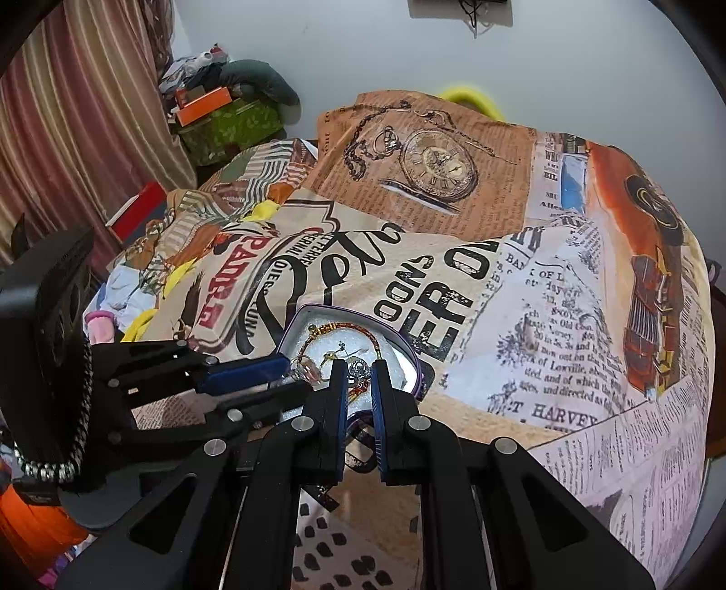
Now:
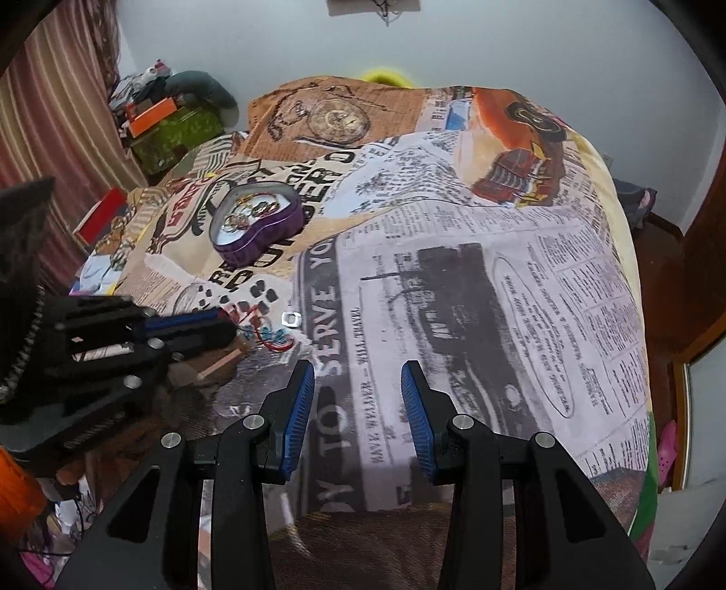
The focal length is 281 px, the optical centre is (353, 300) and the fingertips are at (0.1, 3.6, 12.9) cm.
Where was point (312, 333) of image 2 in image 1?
out of view
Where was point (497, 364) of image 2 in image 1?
out of view
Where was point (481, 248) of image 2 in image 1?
[619, 496]
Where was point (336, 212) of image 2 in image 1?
[467, 391]
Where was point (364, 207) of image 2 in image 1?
[507, 395]
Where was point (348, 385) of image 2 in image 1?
out of view
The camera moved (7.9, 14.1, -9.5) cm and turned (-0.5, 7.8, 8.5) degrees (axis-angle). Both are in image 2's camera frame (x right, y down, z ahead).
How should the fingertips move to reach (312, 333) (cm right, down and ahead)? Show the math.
Match in image 1: out of view, so can't triangulate
Estimated depth ≈ 16.9 cm
Right of the camera = (x − centre x) × depth ÷ focal length = (312 − 353) × 16.9 ÷ 281 = -2.5 cm
Down from the camera = (y − centre y) × depth ÷ focal length = (333 − 300) × 16.9 ÷ 281 = 2.0 cm
From the fingertips = (right, down, depth) − fingertips = (-2.5, 2.0, 16.9) − (0.1, 3.6, 12.9) = (-2.6, -1.6, 4.0) cm
Between the fingers? no
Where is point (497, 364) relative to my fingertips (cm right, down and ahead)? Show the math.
Match in image 1: out of view, so can't triangulate
Estimated depth ≈ 15.4 cm
Right of the camera ≈ 8.9 cm
Down from the camera ≈ 4.0 cm
From the fingertips = (right, down, depth) − fingertips = (8.9, 4.0, 15.4) − (0.1, 3.6, 12.9) = (8.8, 0.4, 2.5) cm
Between the fingers? no
